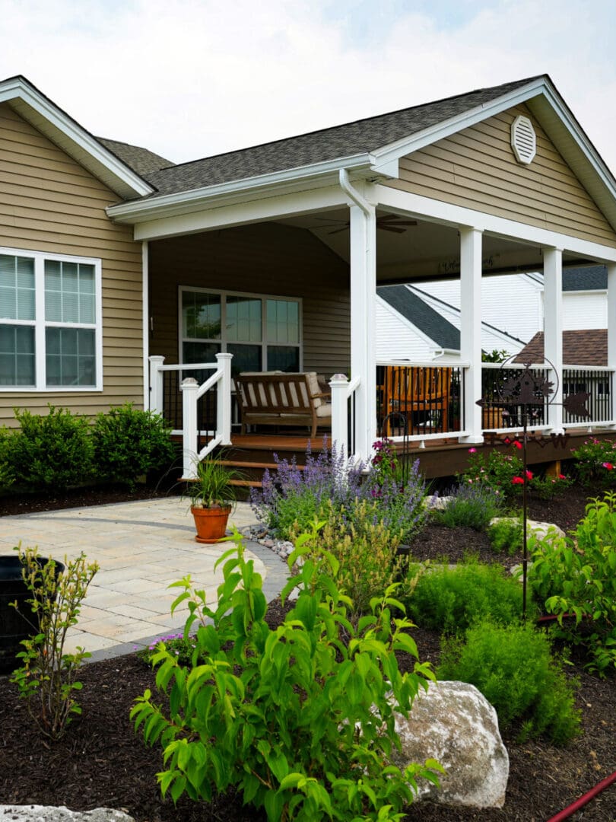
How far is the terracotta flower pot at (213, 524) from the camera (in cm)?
659.4
